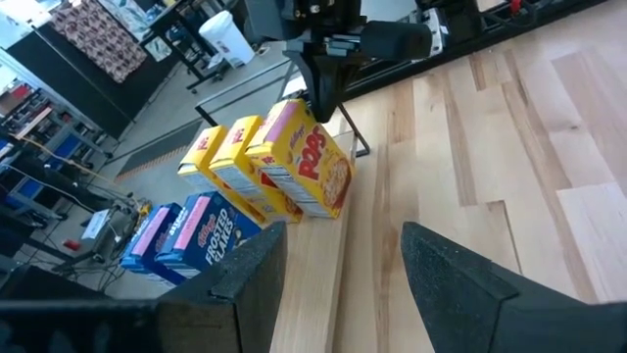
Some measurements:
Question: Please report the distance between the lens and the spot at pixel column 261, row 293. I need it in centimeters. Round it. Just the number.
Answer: 7

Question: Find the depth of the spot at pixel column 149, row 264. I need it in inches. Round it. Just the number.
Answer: 12

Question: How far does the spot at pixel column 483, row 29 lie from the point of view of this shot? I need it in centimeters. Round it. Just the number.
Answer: 48

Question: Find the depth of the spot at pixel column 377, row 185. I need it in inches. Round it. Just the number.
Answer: 17

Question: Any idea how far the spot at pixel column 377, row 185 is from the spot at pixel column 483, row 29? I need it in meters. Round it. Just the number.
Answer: 0.30

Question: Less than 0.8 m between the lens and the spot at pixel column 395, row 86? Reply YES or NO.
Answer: YES

